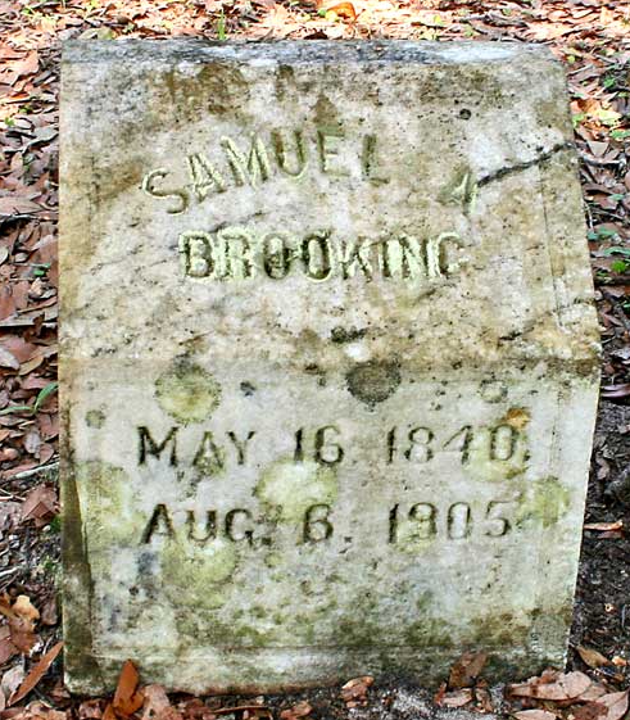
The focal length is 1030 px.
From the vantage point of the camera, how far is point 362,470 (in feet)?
7.32

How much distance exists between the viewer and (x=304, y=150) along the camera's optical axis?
221cm

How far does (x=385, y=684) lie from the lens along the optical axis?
8.16ft

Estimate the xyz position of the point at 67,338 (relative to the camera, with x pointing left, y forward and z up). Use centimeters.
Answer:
(50, 206, 4)

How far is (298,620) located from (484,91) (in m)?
1.28

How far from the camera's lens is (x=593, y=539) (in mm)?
2985

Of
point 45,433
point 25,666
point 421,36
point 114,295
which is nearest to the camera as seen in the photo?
point 114,295

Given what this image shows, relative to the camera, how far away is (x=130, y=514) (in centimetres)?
224

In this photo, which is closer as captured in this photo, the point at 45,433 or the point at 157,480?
the point at 157,480

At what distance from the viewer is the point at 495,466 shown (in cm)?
223

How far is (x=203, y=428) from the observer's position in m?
2.16

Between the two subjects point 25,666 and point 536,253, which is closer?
point 536,253

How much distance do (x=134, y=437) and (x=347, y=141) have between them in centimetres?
78

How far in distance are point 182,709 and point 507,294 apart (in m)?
1.25

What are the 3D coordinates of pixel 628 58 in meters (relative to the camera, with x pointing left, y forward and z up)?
(-1.75, 5.70, 1.68)

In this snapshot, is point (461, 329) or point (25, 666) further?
point (25, 666)

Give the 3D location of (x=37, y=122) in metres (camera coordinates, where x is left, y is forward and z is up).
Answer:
(1.35, 5.02, 1.15)

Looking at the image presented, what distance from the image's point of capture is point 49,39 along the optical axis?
232 inches

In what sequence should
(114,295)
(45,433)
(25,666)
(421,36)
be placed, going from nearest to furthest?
(114,295), (25,666), (45,433), (421,36)

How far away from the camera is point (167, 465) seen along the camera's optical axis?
2.20m

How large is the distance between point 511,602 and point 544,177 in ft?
3.23

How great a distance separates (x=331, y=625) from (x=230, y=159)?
3.59 feet

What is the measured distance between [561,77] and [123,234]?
1026 millimetres
